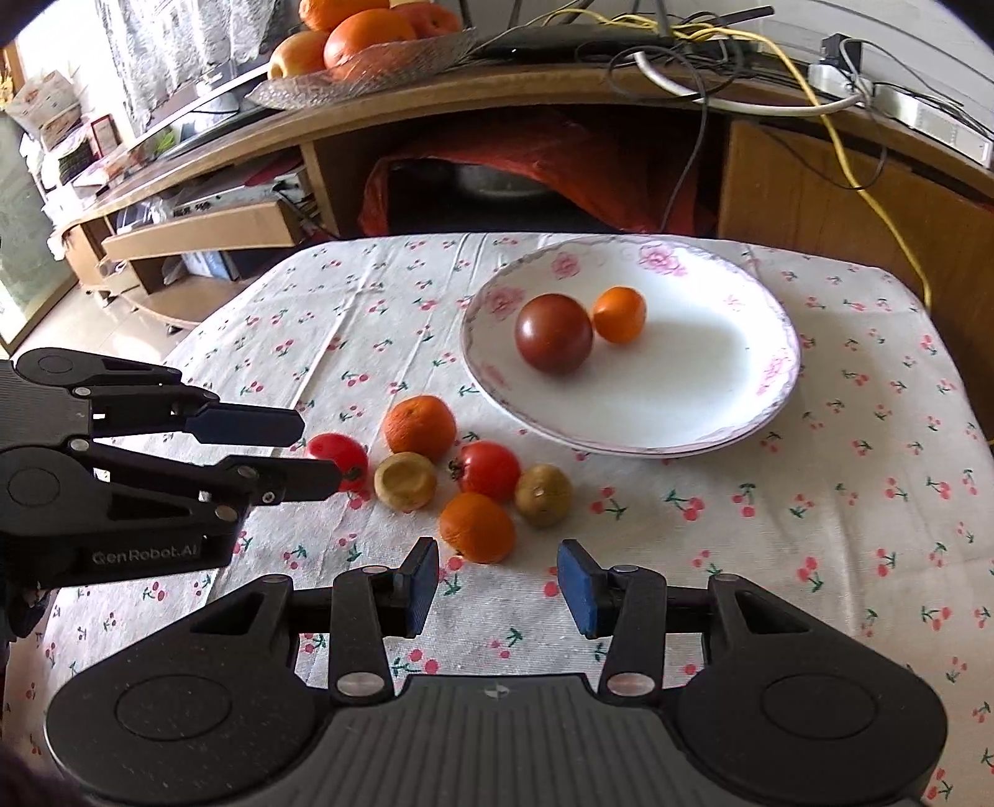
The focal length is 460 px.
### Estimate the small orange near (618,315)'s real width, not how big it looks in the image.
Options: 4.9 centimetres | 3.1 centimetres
3.1 centimetres

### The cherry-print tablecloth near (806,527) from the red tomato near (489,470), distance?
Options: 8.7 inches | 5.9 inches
5.9 inches

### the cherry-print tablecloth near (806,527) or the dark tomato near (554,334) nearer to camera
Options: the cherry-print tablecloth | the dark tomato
the cherry-print tablecloth

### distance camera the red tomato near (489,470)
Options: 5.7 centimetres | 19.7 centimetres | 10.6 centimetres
19.7 centimetres

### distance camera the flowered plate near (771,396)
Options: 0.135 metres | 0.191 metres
0.191 metres

